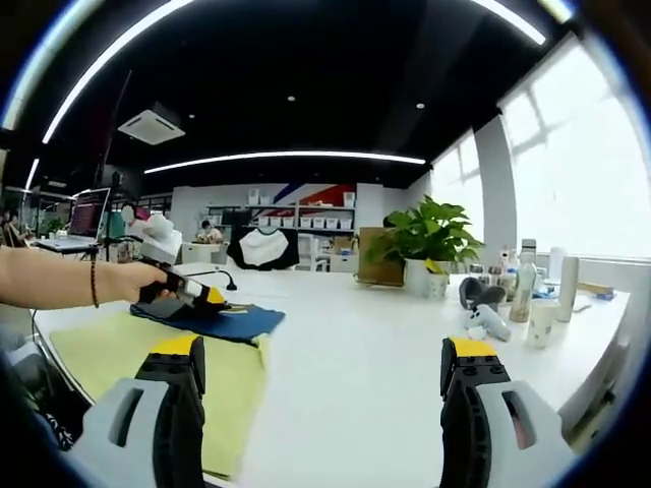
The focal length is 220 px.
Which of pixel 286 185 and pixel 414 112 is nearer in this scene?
pixel 414 112

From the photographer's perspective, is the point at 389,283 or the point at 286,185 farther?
the point at 286,185

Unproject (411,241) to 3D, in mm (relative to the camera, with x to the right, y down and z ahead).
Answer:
(303, -6, 694)

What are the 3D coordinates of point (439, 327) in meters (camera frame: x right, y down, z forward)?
(0.255, 0.186, 0.393)

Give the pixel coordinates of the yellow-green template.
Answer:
(122, 356)

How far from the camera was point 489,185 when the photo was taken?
6.610 feet

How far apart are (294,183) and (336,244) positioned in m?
2.787

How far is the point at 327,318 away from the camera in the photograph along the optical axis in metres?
0.468

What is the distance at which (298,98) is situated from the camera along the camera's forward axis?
2185 millimetres

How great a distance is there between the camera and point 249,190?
17.693 feet

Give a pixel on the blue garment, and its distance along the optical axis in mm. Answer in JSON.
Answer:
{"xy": [219, 320], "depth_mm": 376}

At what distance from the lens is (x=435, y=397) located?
177 mm

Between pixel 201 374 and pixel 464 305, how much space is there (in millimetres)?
652

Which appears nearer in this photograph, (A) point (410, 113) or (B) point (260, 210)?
(A) point (410, 113)

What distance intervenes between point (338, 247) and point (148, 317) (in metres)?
3.026

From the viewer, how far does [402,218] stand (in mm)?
771

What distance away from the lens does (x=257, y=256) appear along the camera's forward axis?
1.268 meters

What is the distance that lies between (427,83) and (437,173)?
2.310 meters

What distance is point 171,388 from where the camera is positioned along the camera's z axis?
0.164 feet
